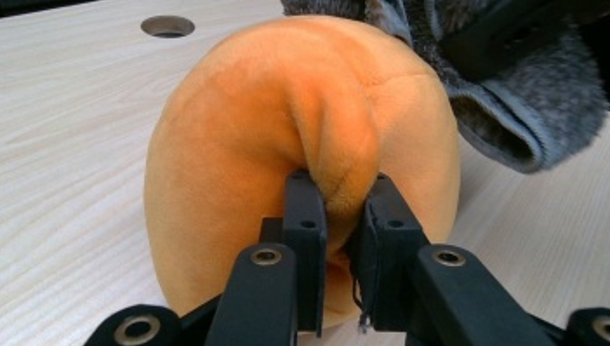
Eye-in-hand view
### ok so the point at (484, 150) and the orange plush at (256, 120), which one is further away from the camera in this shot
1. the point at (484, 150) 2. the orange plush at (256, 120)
1.

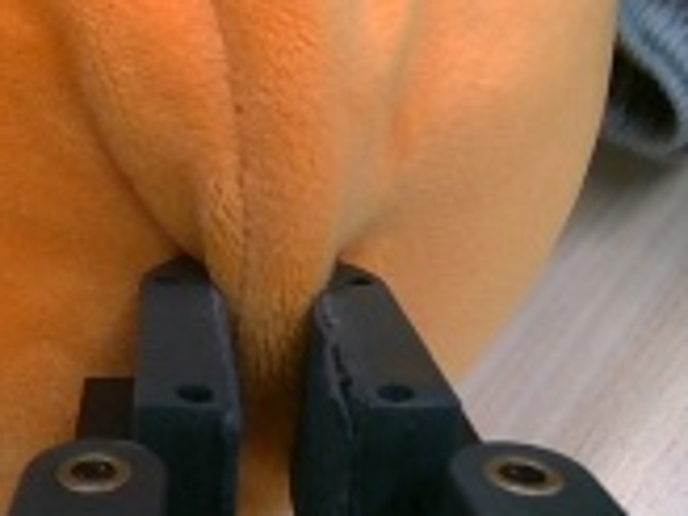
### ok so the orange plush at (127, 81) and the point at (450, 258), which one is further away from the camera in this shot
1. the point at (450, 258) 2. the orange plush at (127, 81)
1.

